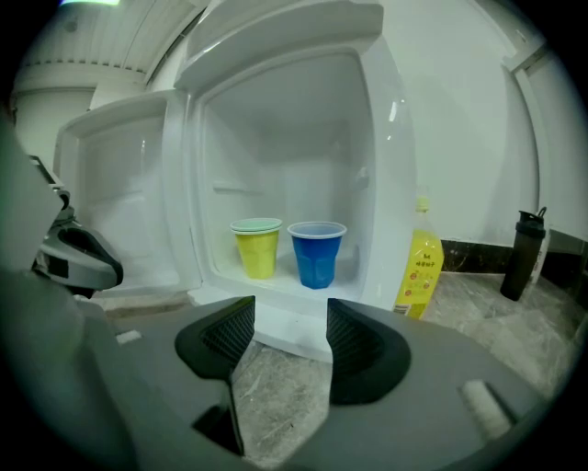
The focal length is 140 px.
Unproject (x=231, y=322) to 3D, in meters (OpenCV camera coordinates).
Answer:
(-0.033, 0.050, 0.064)

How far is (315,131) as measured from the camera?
249 millimetres

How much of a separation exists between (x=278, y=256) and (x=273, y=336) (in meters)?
0.15

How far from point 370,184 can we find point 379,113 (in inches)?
2.54

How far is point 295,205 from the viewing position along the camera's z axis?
0.30m

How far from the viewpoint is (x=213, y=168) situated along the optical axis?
0.20 meters

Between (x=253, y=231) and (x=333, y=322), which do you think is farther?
(x=253, y=231)

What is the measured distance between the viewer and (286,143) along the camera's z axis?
279 mm

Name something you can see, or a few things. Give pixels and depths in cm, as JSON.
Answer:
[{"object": "yellow cup", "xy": [257, 250], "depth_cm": 18.2}, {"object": "blue cup", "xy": [316, 256], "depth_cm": 15.2}]

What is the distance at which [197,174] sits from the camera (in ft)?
0.60

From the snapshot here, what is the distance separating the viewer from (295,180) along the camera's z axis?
0.29 m

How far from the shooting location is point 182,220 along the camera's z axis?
0.18m

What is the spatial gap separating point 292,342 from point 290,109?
0.36 metres

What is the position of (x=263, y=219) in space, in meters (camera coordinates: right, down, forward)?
(-0.049, -0.019, 0.229)

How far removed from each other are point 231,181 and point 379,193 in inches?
9.63

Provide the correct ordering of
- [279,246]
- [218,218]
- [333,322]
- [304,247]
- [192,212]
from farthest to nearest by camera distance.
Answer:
[279,246] → [218,218] → [192,212] → [304,247] → [333,322]

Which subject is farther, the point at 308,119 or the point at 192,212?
the point at 308,119

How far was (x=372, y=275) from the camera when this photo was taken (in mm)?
119
